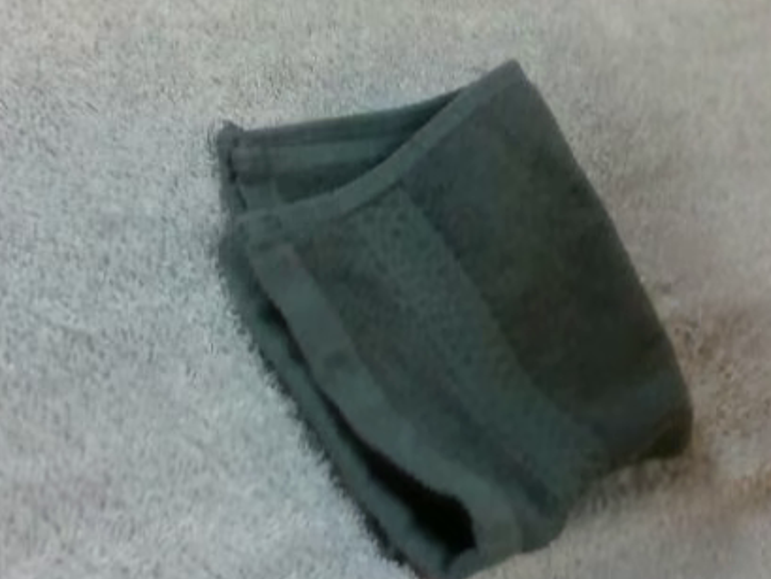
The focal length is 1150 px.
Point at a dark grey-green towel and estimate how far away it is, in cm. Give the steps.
Pixel: (442, 297)
Edges: (351, 117), (558, 532)
Size in the image = √((558 - 351)² + (532 - 117)²) = 464 px
True size ≈ 15.3 cm
Depth = focal length × true size / size in the image = 1150 × 15.3 / 464 = 37.9 cm
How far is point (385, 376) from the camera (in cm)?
35.8
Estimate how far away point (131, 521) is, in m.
0.317
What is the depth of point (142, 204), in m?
0.338
